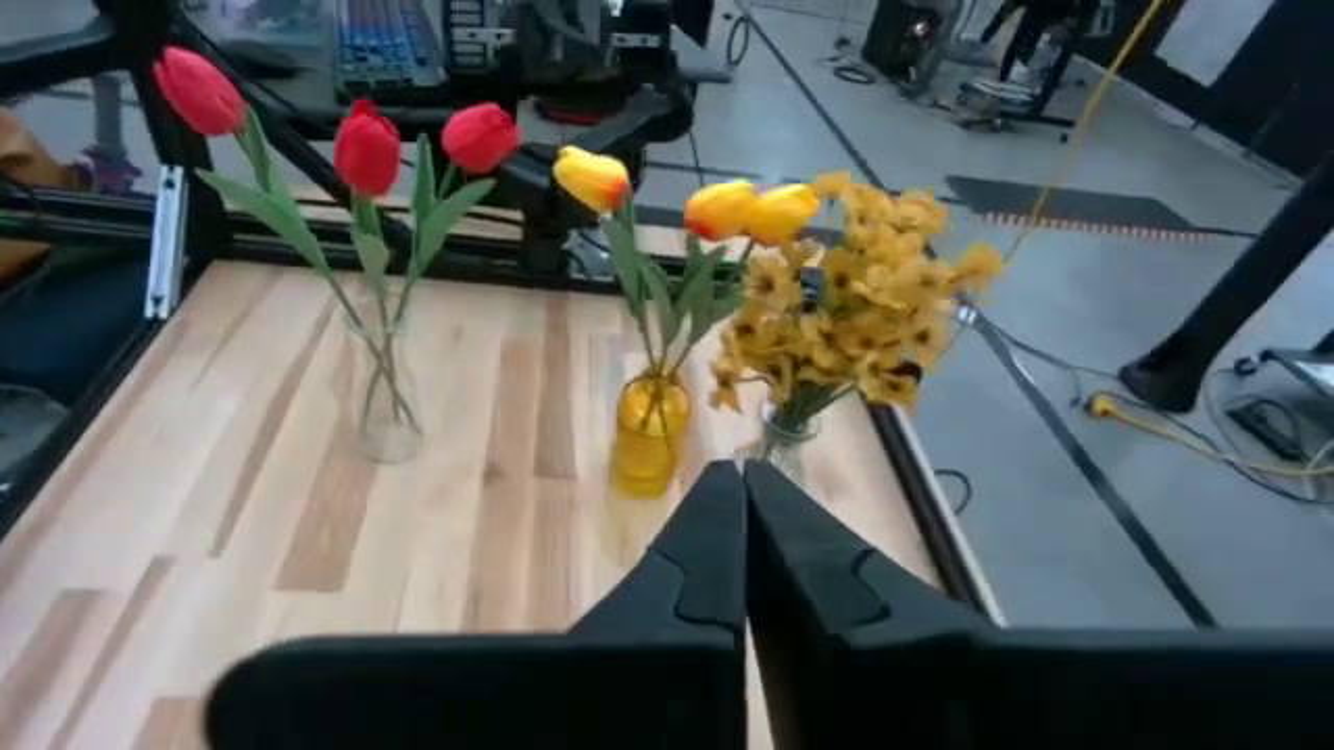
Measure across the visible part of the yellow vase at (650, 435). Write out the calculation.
True span: about 5.6 cm
Endpoints: (616, 431), (683, 439)
Span in the image = sqrt((683 - 616)^2 + (439 - 431)^2) = 67 px
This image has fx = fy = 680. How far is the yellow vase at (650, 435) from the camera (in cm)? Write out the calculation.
Distance from the camera = focal length * true span / span in the image = 680 * 5.6 / 67 = 56.8 cm
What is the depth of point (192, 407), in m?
0.596
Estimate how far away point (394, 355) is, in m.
0.547
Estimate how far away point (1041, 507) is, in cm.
202.3
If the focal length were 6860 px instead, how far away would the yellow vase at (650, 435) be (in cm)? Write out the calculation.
Distance from the camera = focal length * true span / span in the image = 6860 * 5.6 / 67 = 573.4 cm
